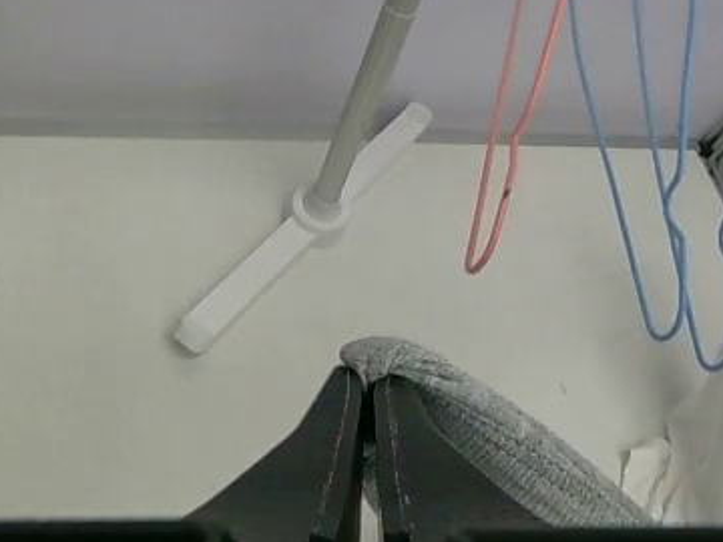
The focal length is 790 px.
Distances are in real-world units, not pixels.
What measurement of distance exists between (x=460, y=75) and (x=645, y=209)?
0.858ft

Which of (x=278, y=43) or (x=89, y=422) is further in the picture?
(x=278, y=43)

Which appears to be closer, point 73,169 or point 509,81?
point 73,169

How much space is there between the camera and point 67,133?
74.4 centimetres

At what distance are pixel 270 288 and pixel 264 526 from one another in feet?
2.05

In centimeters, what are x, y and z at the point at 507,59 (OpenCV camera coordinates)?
(14.6, -21.2, 79.1)

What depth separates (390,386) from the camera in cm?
13.0

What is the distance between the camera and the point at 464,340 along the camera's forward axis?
72.1 cm

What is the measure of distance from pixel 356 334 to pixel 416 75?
281 millimetres

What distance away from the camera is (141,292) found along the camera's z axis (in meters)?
0.66

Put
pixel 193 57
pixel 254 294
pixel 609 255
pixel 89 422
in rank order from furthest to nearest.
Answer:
pixel 609 255 → pixel 193 57 → pixel 254 294 → pixel 89 422

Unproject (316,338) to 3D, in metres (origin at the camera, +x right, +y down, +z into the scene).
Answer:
(-0.039, 0.058, 0.683)

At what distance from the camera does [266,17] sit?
702 mm

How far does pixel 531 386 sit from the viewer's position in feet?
2.33

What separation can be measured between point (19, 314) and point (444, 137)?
1.536ft

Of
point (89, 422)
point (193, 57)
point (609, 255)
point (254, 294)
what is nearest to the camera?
point (89, 422)

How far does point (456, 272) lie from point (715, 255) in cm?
32.1

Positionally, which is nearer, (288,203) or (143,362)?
(143,362)

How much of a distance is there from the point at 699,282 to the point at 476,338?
0.29 meters

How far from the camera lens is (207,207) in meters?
0.72

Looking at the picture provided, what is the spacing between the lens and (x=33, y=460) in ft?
1.87

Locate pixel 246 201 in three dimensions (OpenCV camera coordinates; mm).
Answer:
(-107, -64, 740)

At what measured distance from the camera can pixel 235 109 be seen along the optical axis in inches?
31.07
